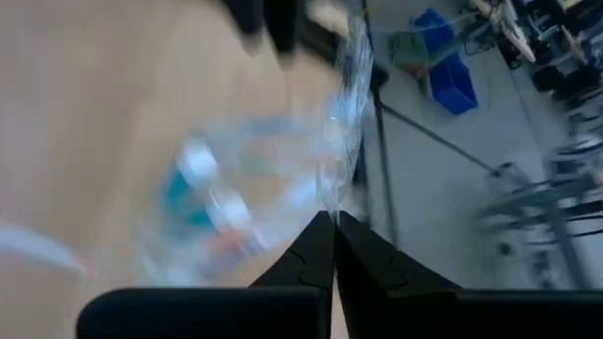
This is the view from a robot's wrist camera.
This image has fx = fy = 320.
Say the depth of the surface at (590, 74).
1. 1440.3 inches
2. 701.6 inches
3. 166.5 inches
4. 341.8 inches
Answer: 3
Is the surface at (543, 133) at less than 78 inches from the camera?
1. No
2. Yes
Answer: 1
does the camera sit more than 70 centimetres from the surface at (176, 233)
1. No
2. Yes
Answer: 1
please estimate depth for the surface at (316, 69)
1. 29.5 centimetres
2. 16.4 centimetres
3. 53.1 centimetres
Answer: 3
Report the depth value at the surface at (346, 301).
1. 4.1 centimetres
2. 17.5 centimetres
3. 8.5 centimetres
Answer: 3
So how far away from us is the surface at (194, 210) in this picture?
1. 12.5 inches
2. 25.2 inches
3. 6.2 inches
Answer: 1
